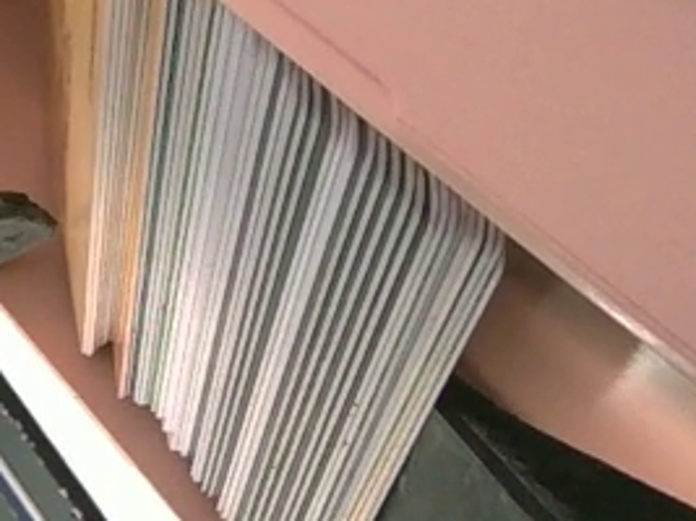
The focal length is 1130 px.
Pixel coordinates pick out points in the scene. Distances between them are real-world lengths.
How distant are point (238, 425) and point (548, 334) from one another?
0.05 meters

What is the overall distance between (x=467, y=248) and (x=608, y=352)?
3.1 centimetres

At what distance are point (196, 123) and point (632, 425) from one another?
0.197 ft

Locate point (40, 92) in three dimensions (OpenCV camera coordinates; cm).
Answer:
(-5.8, -3.1, 20.3)

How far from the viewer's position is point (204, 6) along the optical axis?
0.400ft

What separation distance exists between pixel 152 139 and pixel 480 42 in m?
0.06

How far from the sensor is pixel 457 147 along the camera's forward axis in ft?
0.30

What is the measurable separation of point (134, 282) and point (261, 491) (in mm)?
36

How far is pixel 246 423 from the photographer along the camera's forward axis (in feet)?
0.51

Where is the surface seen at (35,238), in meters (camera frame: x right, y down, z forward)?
(-0.052, -0.004, 0.181)

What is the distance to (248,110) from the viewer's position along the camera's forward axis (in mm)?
125

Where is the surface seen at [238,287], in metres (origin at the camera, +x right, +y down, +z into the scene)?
(-0.014, 0.003, 0.142)

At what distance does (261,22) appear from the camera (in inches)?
3.82

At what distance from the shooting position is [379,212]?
0.12 m

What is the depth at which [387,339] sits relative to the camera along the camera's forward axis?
0.12m

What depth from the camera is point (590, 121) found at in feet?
0.31

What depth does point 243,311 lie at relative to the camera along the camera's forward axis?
0.471 feet

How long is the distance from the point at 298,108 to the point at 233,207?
0.02m
